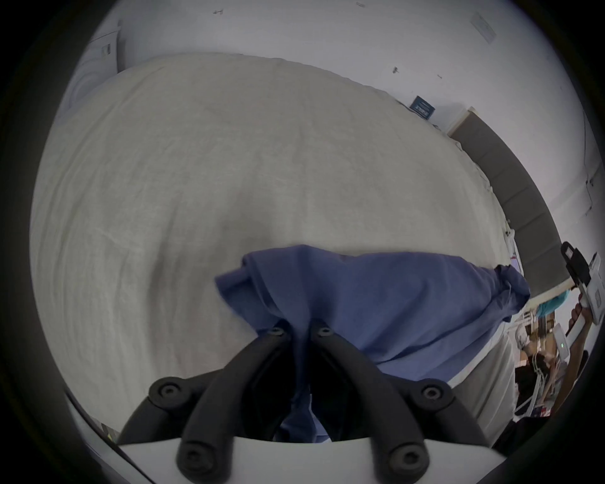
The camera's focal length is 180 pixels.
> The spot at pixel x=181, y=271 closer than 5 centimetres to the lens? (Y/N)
N
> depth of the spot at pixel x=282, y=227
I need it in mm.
148 millimetres
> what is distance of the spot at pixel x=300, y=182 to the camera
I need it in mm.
175 millimetres
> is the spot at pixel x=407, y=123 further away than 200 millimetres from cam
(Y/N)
Y
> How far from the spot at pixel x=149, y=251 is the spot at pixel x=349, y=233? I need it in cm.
17.6 centimetres
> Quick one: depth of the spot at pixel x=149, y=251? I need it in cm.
10.4 centimetres
